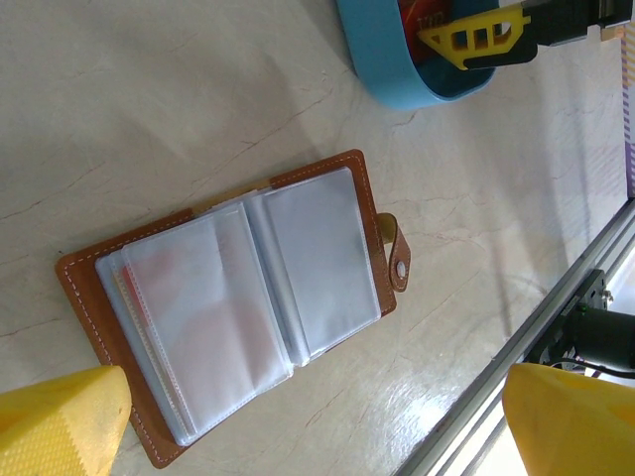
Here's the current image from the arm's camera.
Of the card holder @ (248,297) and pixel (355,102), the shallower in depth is the card holder @ (248,297).
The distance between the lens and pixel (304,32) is 209 mm.
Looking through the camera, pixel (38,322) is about 146 mm away.
